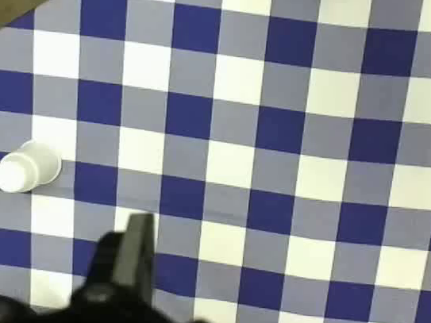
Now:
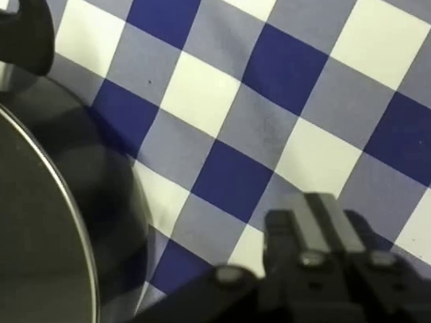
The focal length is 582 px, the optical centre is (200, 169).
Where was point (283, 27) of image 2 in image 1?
[167, 251]
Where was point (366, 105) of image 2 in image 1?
[229, 279]
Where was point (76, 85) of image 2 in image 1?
hidden
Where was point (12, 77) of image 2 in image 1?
out of view
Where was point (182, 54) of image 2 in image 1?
hidden
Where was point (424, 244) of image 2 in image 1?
out of view
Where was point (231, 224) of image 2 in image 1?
out of view
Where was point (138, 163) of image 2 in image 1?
out of view
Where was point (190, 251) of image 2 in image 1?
out of view
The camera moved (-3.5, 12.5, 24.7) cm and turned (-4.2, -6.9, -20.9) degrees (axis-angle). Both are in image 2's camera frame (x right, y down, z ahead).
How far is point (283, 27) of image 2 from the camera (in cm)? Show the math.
In image 1: (167, 251)
Lens distortion: small
With the camera's turn undone = (167, 251) rotated by (4.2, 6.9, 20.9) degrees = (216, 204)
Shift in y = 204 - 27 = 177 px
Pixels from centre = 204 - 169 = 35 px
Depth = (focal length * move down - pixels from centre * move ahead) / shift = (582 * 12.5 - 35 * 24.7) / 177 = (7275 - 864.5) / 177 = 6410.5 / 177 = 36.2 cm
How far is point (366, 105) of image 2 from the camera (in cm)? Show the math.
In image 1: (229, 279)
Lens distortion: small
With the camera's turn undone = (229, 279) rotated by (4.2, 6.9, 20.9) degrees = (264, 253)
Shift in y = 253 - 105 = 148 px
Pixels from centre = 253 - 169 = 84 px
Depth = (focal length * move down - pixels from centre * move ahead) / shift = (582 * 12.5 - 84 * 24.7) / 148 = (7275 - 2074.8) / 148 = 5200.2 / 148 = 35.1 cm
